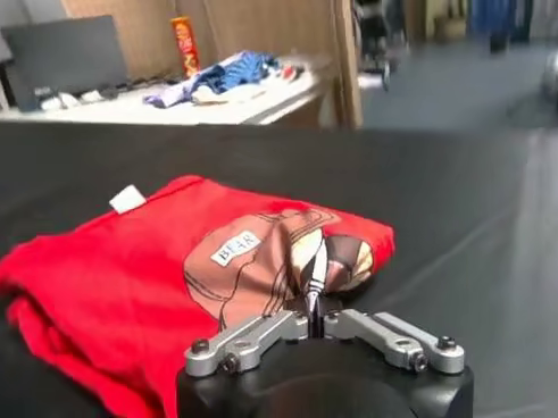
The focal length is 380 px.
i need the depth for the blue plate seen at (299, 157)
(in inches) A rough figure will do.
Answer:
I'd need a view that shows the blue plate, and this one doesn't.
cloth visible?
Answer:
Yes
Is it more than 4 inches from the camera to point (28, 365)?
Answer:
Yes
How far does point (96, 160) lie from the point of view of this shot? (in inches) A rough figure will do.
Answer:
26 inches
